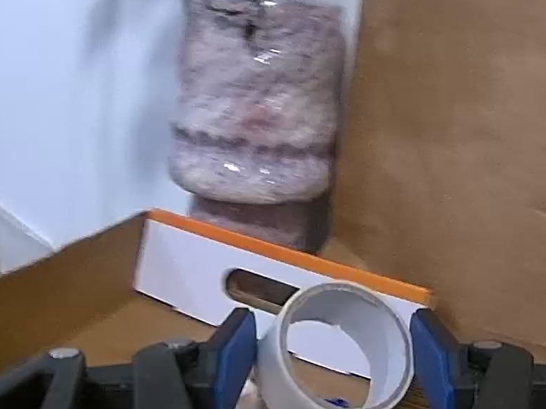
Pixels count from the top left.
How wide does the vase @ (259, 67) measure? (Unit: cm) Roughly is fine.
Answer: 12 centimetres
What is the distance between the camera and the vase @ (259, 67)? (Unit: cm) Roughly is fine.
Answer: 35 centimetres
